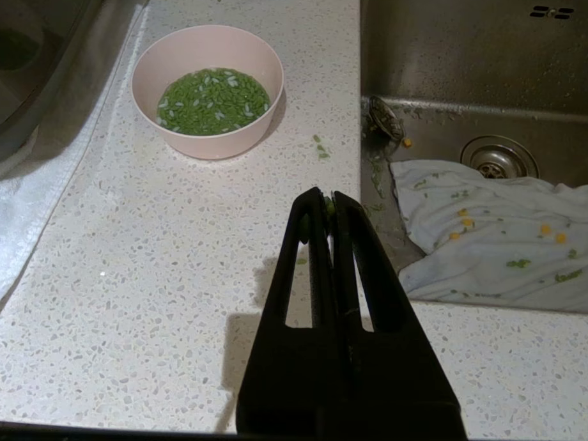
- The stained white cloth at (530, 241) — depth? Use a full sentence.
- Looking through the camera, the stained white cloth at (530, 241) is about 53.2 cm away.
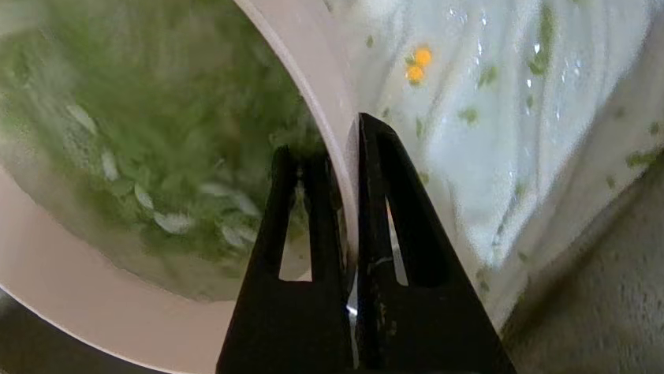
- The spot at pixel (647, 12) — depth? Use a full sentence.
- Looking through the camera, the spot at pixel (647, 12) is about 31.8 cm away.
